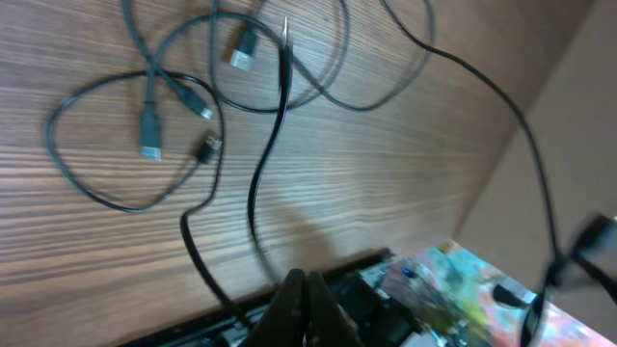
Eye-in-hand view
### What is the projected distance from the fingertips to the plug at (241,61) along the approach direction?
1. 0.201 metres
2. 0.105 metres
1. 0.201 metres

### Looking at the image, is the plug at (241,61) situated on the gripper's left or right?
1. left
2. right
1. left

### In the wrist-mounted camera's picture, how far above or below the tool's aim does the plug at (241,61) appear?
1. up: 0.043 metres
2. down: 0.043 metres
1. up: 0.043 metres

